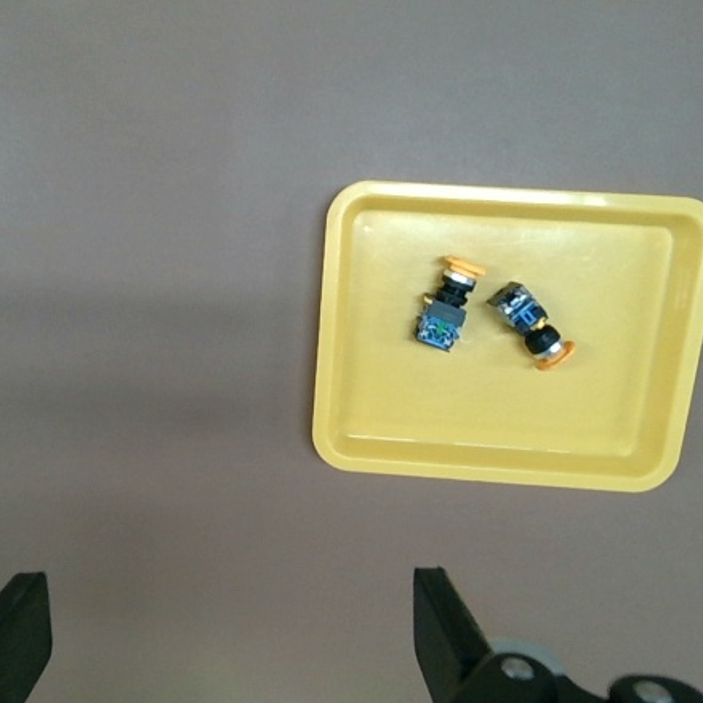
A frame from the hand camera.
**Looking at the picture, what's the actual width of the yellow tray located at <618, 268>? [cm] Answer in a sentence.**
From the image, the width of the yellow tray located at <618, 268> is estimated at 33.3 cm.

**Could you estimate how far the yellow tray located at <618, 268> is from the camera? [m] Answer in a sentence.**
From where the picture was taken, the yellow tray located at <618, 268> is about 0.548 m away.

